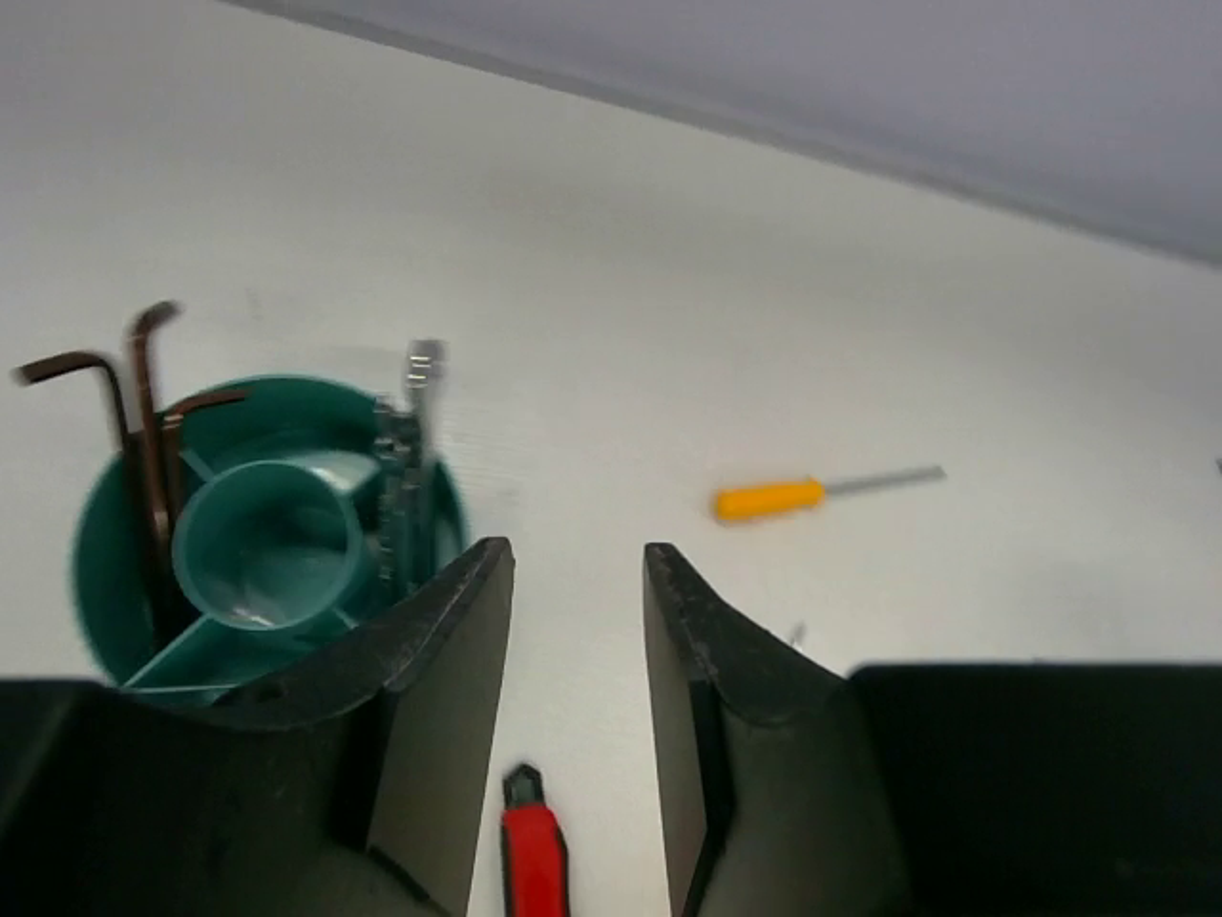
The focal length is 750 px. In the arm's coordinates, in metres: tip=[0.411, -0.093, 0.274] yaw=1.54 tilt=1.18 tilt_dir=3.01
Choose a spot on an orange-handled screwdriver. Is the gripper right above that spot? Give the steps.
Orange-handled screwdriver: at (739, 505)
Where the gripper would land: (472, 636)
Gap right in the image ≈ 0.144 m
Gap up in the image ≈ 0.073 m
Image right, in the arm's axes = (cos(yaw), sin(yaw)) = (cos(1.54), sin(1.54)) = (0.031, 1.000)
Image up, in the arm's axes = (-sin(yaw), cos(yaw)) = (-1.000, 0.031)
Move = gap right * image right + gap up * image up = 0.144 * (0.031, 1.000) + 0.073 * (-1.000, 0.031) = (-0.069, 0.146) m
Goal = tip + move = (0.411, -0.093) + (-0.069, 0.146) = (0.342, 0.053) m
Distance to move = sqrt((-0.069)^2 + 0.146^2) = 0.161 m
Lined up (within 0.02 m)? 0.161 >= 0.02, so no
